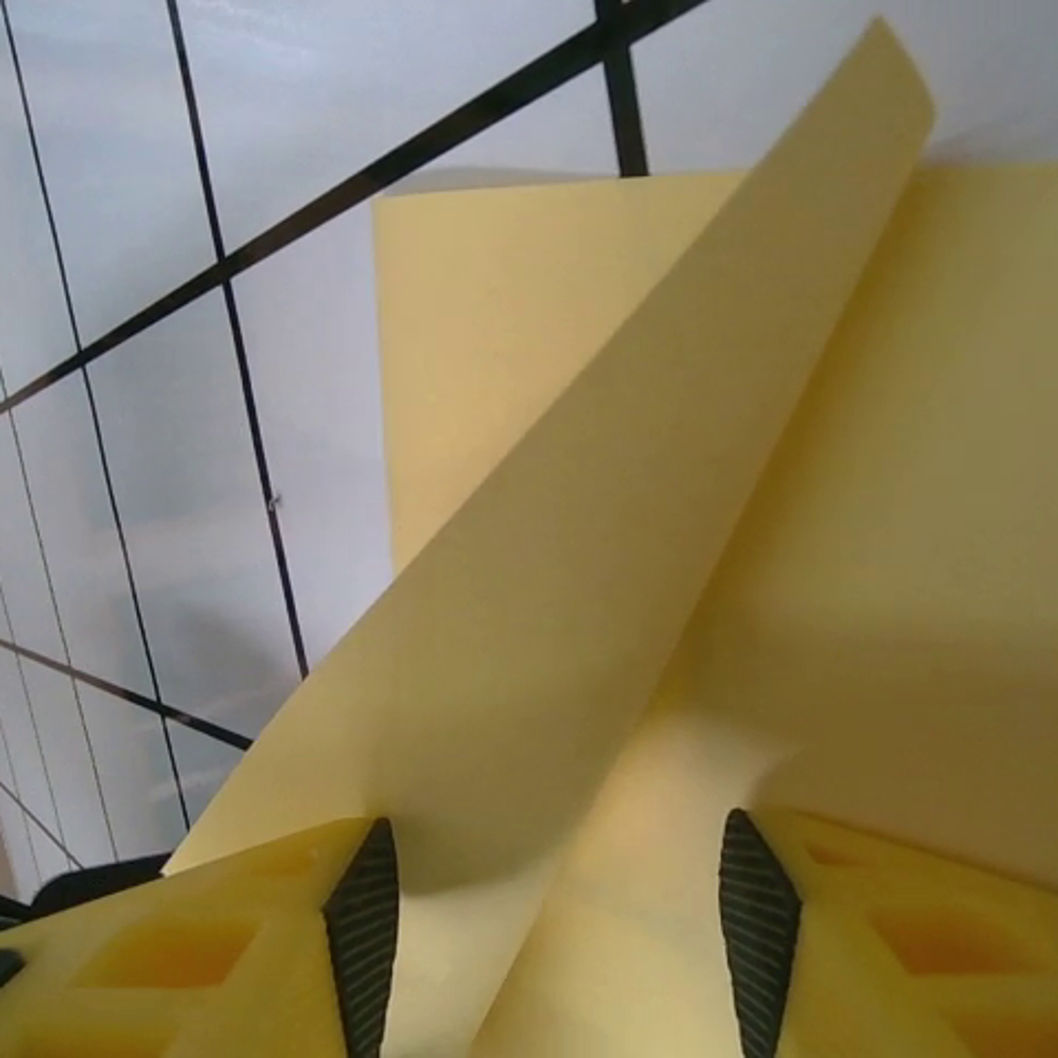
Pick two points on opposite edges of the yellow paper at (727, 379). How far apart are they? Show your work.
True span ≈ 8.4 cm
Opposite edges: (397, 842), (927, 100)
Span in pixels = sqrt((927 - 397)^2 + (842 - 100)^2) = 912 px
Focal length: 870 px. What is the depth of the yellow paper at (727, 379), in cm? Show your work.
Depth = focal length * true span / span in pixels = 870 * 8.4 / 912 = 8.0 cm
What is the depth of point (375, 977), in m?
0.086
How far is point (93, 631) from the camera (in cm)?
28.8
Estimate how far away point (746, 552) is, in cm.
8.8
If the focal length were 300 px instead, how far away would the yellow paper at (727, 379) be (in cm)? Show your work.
Depth = focal length * true span / span in pixels = 300 * 8.4 / 912 = 2.8 cm
